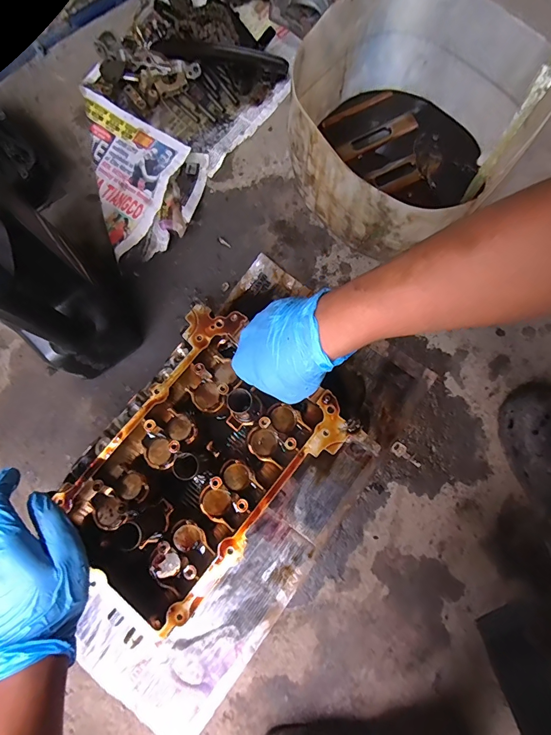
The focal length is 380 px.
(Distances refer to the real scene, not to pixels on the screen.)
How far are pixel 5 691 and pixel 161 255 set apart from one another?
51.4 centimetres

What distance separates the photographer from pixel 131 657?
0.476 m

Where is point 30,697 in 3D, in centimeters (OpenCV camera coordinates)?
(-15.6, 21.1, 24.4)

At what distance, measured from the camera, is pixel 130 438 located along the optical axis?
1.437 ft

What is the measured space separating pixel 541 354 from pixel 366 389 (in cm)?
25.5

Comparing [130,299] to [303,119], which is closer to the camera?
[303,119]

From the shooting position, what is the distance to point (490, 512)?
19.69 inches

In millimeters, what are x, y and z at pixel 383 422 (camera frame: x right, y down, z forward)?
(150, 76, 532)

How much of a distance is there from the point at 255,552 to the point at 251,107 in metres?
0.700

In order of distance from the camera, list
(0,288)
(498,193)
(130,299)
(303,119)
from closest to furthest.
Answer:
1. (0,288)
2. (303,119)
3. (130,299)
4. (498,193)

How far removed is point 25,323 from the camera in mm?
377

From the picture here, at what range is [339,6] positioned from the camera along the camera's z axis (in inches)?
18.86

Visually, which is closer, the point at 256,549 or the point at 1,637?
the point at 1,637

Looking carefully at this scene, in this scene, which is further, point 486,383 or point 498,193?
point 498,193

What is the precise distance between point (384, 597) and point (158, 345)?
458 mm

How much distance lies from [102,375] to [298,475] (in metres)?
0.318

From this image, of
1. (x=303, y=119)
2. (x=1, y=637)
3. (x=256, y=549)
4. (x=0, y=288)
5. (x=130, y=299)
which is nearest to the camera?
(x=1, y=637)

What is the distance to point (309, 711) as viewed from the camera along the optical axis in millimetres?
457

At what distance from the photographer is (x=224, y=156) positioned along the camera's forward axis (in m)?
0.625

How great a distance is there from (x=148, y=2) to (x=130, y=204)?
424 millimetres

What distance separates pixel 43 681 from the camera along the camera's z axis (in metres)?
0.253

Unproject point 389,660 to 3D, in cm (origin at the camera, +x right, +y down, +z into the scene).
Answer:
(14.0, 36.0, 46.8)

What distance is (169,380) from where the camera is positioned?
43.9 cm
